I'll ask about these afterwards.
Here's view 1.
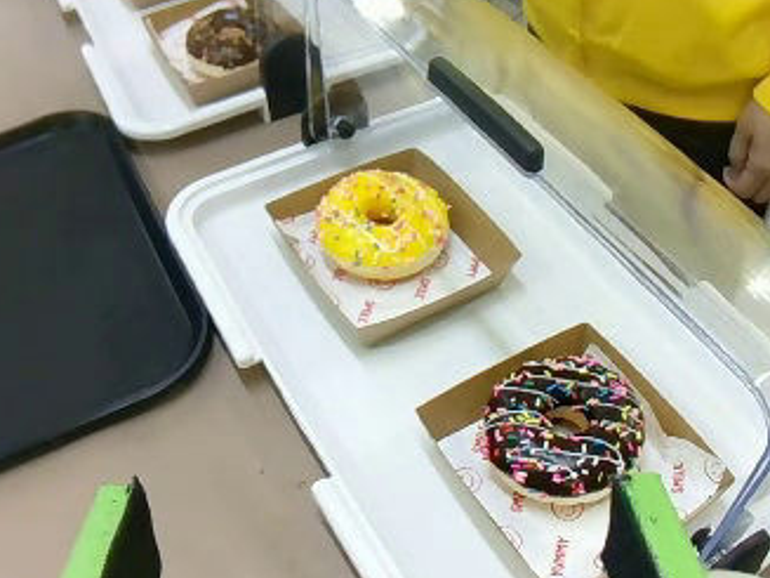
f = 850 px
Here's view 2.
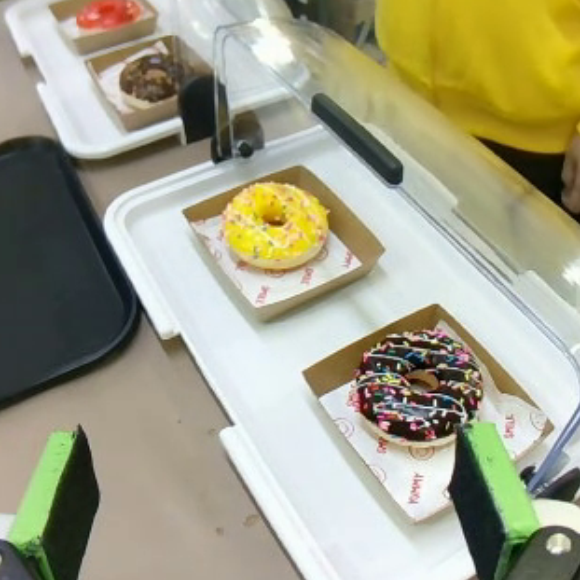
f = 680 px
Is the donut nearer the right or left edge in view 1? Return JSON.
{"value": "right"}
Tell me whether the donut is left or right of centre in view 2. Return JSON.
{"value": "right"}
